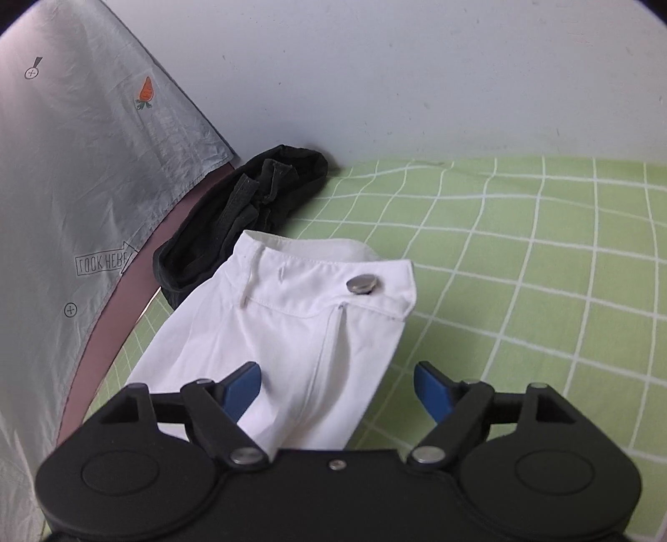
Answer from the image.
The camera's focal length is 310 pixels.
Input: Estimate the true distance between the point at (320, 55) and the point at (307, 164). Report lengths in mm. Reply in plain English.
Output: Measured point to point, the point at (320, 55) and the point at (307, 164) are 143 millimetres apart.
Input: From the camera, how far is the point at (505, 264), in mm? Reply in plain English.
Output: Seen from the camera, the point at (505, 264) lies at a depth of 179 millimetres.
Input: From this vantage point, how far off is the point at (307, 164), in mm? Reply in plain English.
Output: From where the picture was taken, the point at (307, 164) is about 359 millimetres away.
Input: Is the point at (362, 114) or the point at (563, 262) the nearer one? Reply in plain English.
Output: Of the point at (362, 114) and the point at (563, 262), the lower depth value goes to the point at (563, 262).
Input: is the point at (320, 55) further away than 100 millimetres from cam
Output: yes
